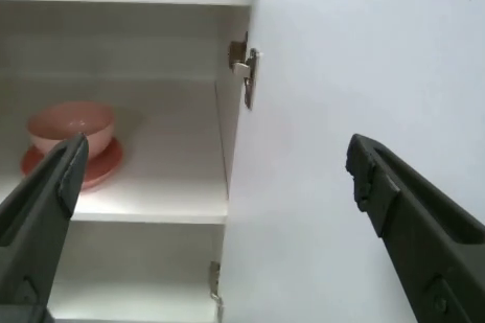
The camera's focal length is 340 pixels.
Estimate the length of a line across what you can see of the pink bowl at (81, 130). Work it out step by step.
Actual size ≈ 13.7 cm
Edges: (27, 130), (113, 130)
Size in the image = 113 − 27 = 86 px
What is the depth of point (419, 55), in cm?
13.1
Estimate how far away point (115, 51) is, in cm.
81.5
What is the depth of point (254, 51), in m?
0.310
